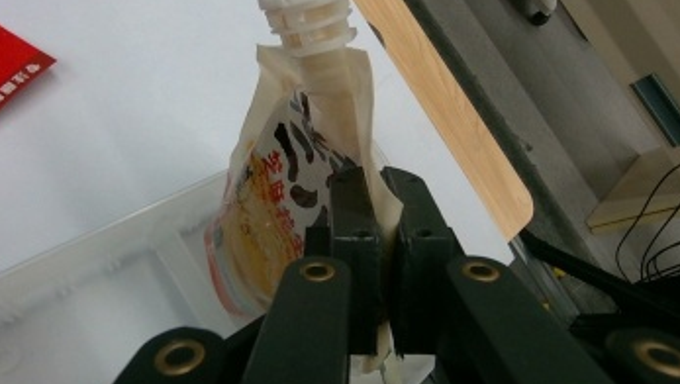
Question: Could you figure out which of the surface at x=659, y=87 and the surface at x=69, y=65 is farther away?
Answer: the surface at x=659, y=87

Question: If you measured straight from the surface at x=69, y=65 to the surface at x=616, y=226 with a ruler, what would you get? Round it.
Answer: 1.50 m

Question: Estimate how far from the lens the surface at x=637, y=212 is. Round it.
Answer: 1.29 m

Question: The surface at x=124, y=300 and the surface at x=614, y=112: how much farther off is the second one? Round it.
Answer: 1.50 m

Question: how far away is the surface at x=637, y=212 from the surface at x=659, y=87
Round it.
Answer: 0.38 m

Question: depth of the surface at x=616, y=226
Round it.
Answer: 1.34 m

